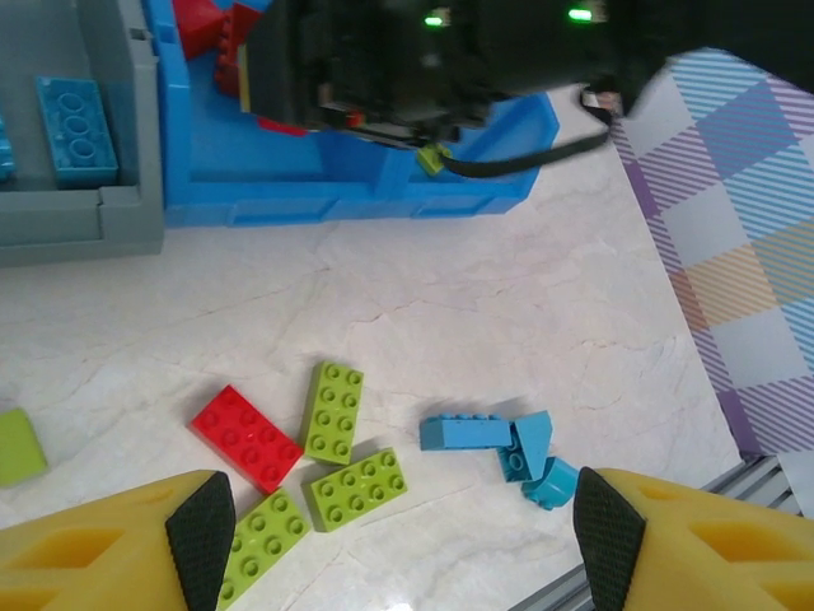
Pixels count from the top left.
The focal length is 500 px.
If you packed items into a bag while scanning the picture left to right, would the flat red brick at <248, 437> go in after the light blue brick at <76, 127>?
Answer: Yes.
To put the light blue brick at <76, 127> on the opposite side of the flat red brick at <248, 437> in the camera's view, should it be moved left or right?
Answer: Right.
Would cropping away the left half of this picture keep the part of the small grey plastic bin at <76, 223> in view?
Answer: No.
